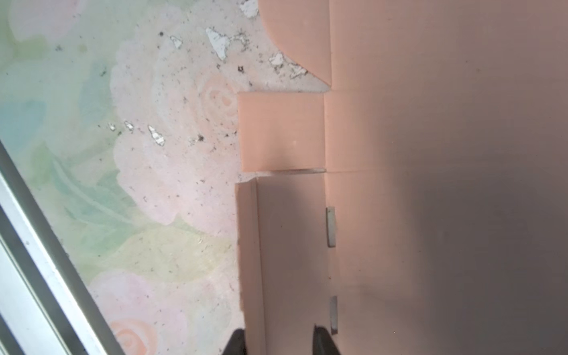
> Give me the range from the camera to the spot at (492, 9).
144 mm
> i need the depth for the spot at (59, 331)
142 mm
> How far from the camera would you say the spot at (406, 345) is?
148 mm
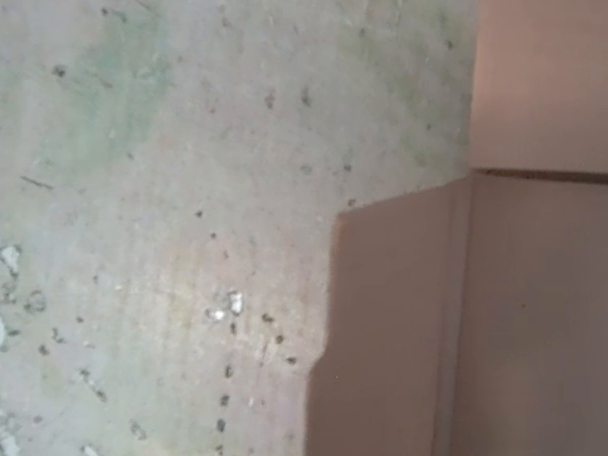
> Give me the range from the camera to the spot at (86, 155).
119 mm
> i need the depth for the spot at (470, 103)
96 mm
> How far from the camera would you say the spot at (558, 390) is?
101 mm
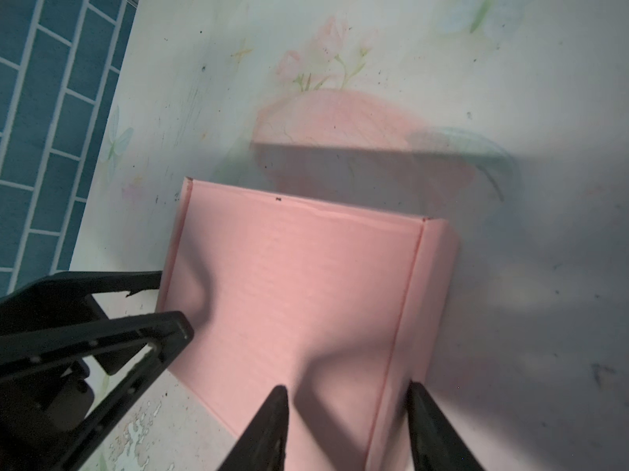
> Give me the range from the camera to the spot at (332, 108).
172 mm
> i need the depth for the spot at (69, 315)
172 mm
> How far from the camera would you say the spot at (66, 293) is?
170 mm
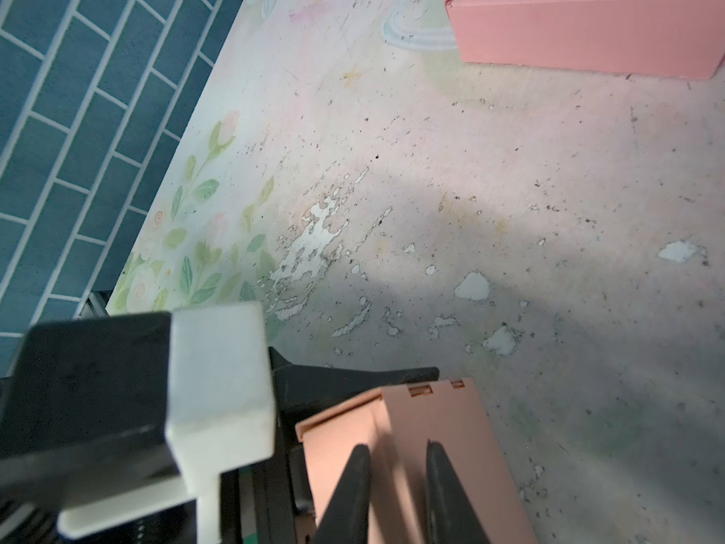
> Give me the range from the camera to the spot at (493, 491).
115 mm
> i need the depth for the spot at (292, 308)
276 mm
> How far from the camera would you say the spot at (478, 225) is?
197 mm
